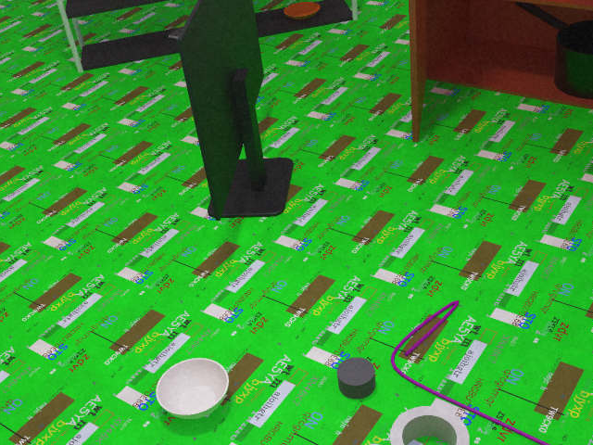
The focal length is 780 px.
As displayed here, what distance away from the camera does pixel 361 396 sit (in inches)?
48.21

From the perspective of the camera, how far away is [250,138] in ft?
5.33

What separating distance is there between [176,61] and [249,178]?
29.16 inches

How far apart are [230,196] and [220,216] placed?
27.9 cm

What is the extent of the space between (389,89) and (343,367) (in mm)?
996

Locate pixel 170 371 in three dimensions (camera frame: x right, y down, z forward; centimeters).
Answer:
(-20.6, 24.4, 126.7)

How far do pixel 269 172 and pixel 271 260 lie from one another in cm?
30.2

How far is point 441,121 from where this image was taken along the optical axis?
1.87 metres

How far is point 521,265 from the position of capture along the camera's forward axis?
1435mm

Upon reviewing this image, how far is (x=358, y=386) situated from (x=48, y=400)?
0.52 m

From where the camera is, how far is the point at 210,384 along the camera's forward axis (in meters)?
1.27

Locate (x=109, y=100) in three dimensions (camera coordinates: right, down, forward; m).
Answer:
(-0.527, -0.344, 2.174)

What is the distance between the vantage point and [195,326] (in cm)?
140.1

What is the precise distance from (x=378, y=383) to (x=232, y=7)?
0.81 m

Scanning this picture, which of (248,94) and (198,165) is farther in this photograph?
(198,165)

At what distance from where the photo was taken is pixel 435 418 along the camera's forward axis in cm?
113.0

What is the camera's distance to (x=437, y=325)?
1.33 m

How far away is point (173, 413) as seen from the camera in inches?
47.02

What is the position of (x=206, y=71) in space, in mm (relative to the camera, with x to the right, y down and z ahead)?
(-159, -265, 1359)
